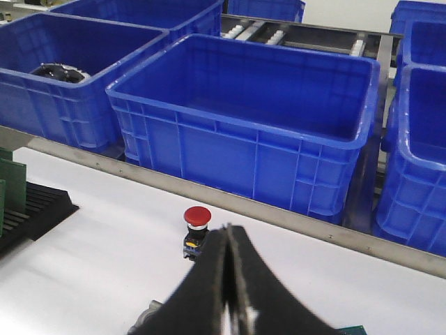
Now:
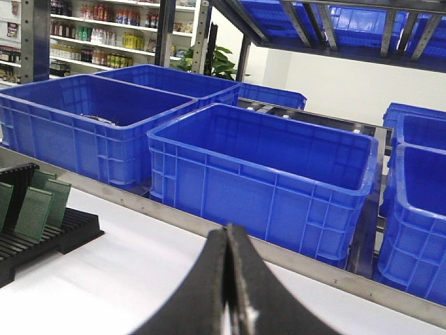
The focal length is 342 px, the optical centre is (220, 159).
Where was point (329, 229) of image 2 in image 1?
[321, 185]
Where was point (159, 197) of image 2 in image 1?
[136, 159]
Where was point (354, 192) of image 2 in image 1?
[348, 144]
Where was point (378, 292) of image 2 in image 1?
[376, 246]
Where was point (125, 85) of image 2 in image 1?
[85, 21]
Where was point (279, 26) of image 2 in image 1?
out of view
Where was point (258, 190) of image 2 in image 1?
[239, 147]
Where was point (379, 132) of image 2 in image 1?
[385, 42]
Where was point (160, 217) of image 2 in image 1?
[140, 179]
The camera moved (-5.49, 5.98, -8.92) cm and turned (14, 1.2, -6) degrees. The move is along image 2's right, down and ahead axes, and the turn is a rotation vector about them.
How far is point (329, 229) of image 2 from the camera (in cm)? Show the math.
In image 1: (321, 185)
Lens distortion: small
Without the rotation = (321, 185) rotated by (-14, -1.2, 6) degrees = (311, 283)
Shift in y = 283 − 229 = 54 px
Pixels from centre = 283 − 159 = 124 px
Depth = (focal length × move down − pixels from centre × move ahead) ÷ shift = (342 × 5.98 − 124 × (-8.92)) ÷ 54 = (2045.16 − (-1106.08)) ÷ 54 = 3151.24 ÷ 54 = 58.4 cm
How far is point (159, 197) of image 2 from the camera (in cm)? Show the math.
In image 1: (136, 159)
Lens distortion: small
Without the rotation = (136, 159) rotated by (-14, -1.2, 6) degrees = (122, 235)
Shift in y = 235 − 197 = 38 px
Pixels from centre = 235 − 159 = 76 px
Depth = (focal length × move down − pixels from centre × move ahead) ÷ shift = (342 × 5.98 − 76 × (-8.92)) ÷ 38 = (2045.16 − (-677.92)) ÷ 38 = 2723.08 ÷ 38 = 71.7 cm
